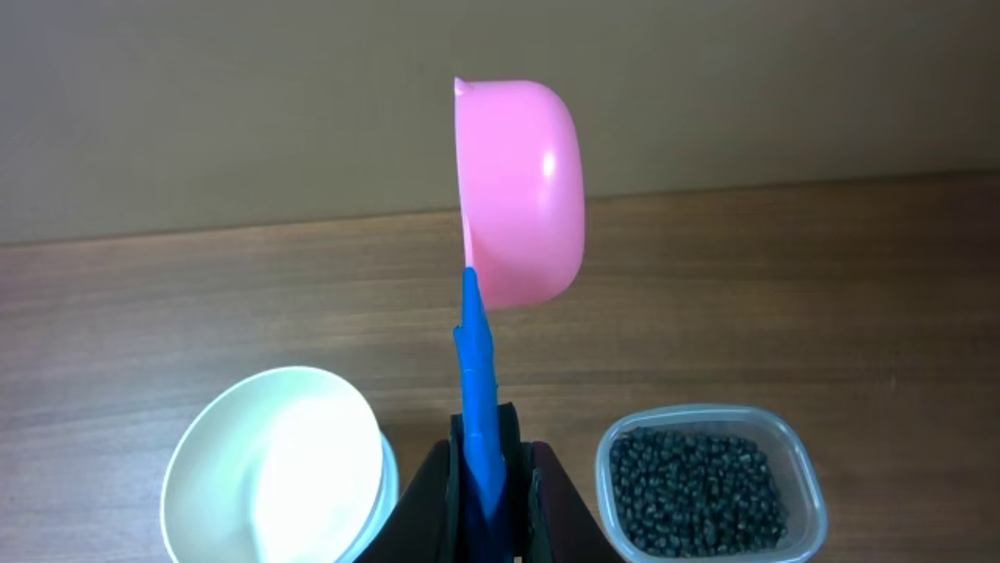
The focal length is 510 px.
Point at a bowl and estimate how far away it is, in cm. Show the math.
Position in the image: (747, 423)
Edges: (596, 484), (817, 484)
Size in the image = 817 - 596 = 221 px
Real size ≈ 16.3 cm
Depth = focal length × real size / size in the image = 510 × 16.3 / 221 = 37.6 cm
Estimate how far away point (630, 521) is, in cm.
37.7
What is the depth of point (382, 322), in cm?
55.9
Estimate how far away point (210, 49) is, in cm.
44.5
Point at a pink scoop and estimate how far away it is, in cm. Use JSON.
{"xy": [516, 133], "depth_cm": 11.5}
